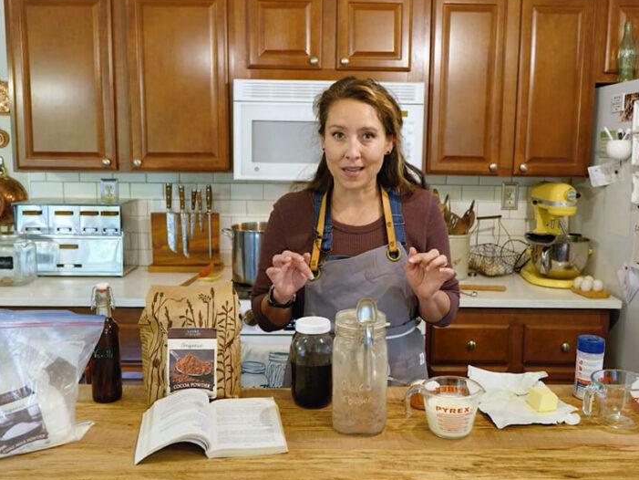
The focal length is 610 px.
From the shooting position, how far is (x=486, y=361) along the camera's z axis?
8.66 feet

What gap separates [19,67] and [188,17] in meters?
0.79

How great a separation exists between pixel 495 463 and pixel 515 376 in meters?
0.39

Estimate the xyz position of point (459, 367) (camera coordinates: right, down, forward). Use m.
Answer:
(0.61, 0.56, 2.66)

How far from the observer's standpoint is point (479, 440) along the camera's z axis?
1.16 meters

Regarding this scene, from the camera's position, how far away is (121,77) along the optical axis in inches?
109

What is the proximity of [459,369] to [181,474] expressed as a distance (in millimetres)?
1830

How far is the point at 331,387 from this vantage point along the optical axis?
4.27ft

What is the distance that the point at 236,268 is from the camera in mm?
2762

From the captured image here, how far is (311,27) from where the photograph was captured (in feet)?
8.90

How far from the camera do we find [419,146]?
2725 millimetres

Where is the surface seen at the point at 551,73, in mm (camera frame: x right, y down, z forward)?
(1050, -751, 2728)

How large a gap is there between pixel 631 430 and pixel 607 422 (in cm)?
4

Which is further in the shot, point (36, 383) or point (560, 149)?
point (560, 149)

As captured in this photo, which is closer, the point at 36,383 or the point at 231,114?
the point at 36,383

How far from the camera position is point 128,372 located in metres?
2.60

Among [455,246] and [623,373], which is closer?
[623,373]

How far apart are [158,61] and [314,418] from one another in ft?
6.66

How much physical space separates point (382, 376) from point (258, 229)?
1953 millimetres

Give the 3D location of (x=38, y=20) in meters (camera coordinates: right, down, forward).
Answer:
(-1.25, -0.97, 2.73)

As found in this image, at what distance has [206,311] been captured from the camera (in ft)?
4.16
